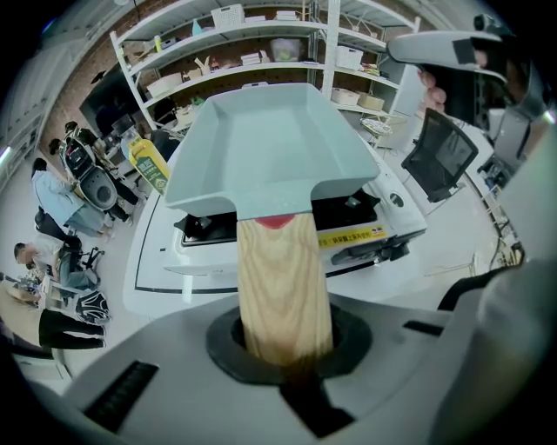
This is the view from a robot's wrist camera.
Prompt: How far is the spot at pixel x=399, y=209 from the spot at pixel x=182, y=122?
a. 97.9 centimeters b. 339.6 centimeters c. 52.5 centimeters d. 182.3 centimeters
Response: d. 182.3 centimeters

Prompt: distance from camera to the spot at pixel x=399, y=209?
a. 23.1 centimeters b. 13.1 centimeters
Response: b. 13.1 centimeters

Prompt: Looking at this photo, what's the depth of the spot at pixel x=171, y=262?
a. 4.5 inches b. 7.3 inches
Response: a. 4.5 inches

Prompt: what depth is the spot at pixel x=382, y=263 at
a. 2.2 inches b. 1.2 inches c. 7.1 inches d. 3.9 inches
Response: c. 7.1 inches

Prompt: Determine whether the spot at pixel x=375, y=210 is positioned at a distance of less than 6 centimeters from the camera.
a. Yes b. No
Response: b. No

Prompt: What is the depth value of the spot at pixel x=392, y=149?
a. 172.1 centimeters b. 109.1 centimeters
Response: a. 172.1 centimeters

